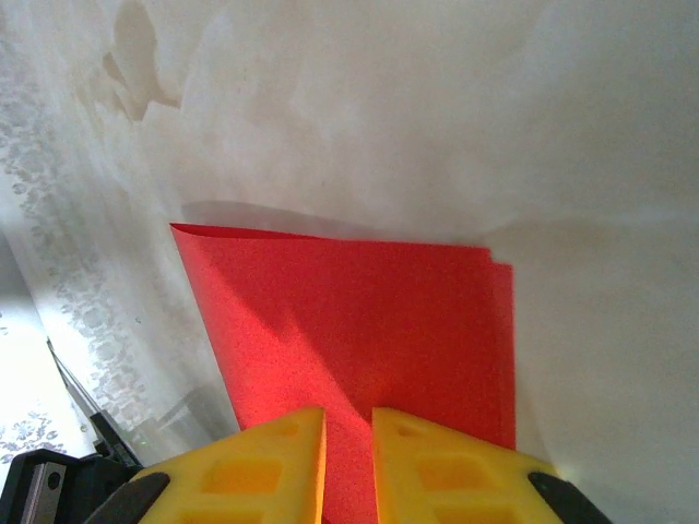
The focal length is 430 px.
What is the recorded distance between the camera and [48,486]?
0.159 meters

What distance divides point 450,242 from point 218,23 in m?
0.063

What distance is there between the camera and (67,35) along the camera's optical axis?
0.143 metres

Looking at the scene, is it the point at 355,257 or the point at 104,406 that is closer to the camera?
the point at 355,257

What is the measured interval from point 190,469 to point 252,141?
6.2 cm

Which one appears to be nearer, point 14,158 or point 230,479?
point 230,479

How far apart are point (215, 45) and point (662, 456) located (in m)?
0.101

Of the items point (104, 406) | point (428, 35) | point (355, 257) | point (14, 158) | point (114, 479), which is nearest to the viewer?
point (428, 35)

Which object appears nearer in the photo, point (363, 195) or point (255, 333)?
point (363, 195)

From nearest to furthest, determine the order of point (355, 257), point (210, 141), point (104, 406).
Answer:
point (355, 257)
point (210, 141)
point (104, 406)

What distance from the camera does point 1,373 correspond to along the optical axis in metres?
0.581

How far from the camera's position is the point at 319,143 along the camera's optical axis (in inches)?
2.97

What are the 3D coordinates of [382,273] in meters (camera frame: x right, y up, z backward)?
(0.006, -0.001, -0.073)

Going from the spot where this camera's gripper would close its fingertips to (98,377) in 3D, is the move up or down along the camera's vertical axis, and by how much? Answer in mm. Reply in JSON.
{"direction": "down", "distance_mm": 61}

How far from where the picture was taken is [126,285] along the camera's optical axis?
0.201 meters

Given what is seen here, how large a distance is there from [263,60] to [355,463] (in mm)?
90

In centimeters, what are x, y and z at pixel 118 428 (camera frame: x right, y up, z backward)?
(-22.3, -15.6, -41.0)

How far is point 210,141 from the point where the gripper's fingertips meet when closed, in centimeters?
7.4

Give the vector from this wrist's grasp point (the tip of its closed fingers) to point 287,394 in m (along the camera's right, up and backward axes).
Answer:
(-0.017, 0.002, -0.019)

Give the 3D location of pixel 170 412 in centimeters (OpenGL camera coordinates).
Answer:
(-9.5, -7.7, -22.7)

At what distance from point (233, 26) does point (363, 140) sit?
0.037 meters

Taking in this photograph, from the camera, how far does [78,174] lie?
0.634 feet

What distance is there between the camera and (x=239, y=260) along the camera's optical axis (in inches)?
4.00

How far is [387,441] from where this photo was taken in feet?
0.243

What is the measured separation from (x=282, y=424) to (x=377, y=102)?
0.195ft

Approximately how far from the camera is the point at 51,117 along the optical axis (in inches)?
7.54

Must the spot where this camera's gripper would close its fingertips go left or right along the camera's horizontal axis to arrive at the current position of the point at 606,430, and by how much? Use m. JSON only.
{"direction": "right", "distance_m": 0.033}
